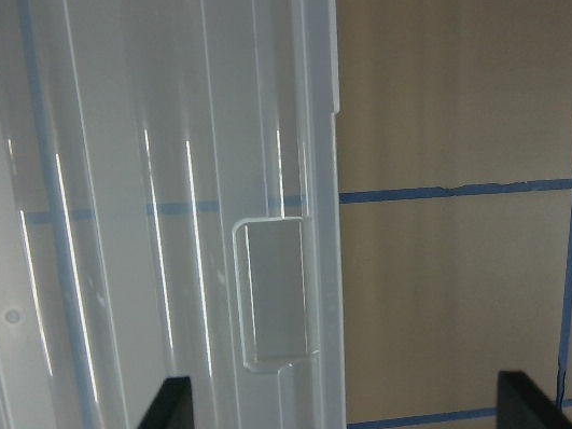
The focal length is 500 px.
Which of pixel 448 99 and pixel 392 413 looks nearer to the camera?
pixel 448 99

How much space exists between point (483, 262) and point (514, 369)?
0.414 feet

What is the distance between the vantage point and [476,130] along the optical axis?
443mm

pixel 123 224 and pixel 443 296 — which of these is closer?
pixel 123 224

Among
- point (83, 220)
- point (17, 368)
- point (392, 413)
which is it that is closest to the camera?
point (83, 220)

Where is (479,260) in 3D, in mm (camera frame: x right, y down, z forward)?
(187, 44, 475)

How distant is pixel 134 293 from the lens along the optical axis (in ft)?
1.504

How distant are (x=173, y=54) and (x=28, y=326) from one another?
0.898 ft

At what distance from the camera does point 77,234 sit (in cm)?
44.1

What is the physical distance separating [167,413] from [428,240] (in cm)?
37.9

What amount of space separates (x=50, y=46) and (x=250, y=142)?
0.175 m

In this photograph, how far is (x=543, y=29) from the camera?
42.4 cm

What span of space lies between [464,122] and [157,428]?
39.7 centimetres

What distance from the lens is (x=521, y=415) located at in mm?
128

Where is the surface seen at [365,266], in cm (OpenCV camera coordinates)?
(7.5, 4.9, 46.8)

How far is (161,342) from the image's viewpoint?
0.472 m

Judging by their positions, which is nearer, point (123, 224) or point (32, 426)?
point (123, 224)

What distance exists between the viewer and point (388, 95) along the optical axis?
430 mm

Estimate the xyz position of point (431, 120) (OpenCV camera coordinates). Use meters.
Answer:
(0.130, -0.084, 0.438)

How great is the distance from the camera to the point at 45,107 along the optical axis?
41.3 cm

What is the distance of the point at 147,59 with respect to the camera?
1.343 feet

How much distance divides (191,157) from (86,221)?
0.348 feet

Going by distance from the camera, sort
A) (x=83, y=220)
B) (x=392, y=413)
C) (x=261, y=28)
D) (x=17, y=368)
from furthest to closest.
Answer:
(x=392, y=413), (x=17, y=368), (x=83, y=220), (x=261, y=28)
